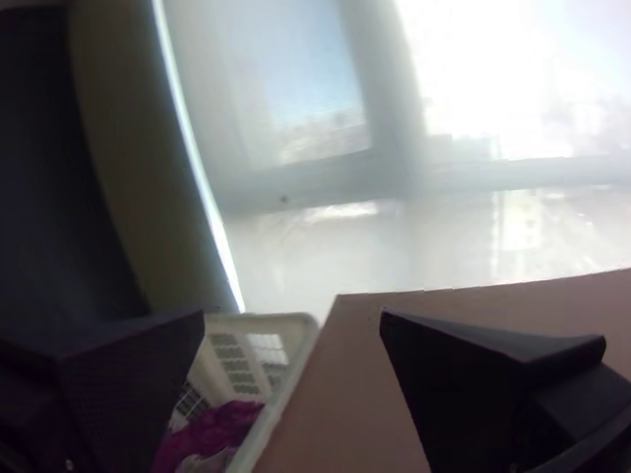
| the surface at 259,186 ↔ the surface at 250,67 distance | 31.1 cm |
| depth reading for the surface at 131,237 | 104.1 cm |
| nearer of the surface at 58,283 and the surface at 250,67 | the surface at 250,67 |
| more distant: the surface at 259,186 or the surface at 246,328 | the surface at 259,186 |
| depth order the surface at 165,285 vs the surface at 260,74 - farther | the surface at 165,285 |
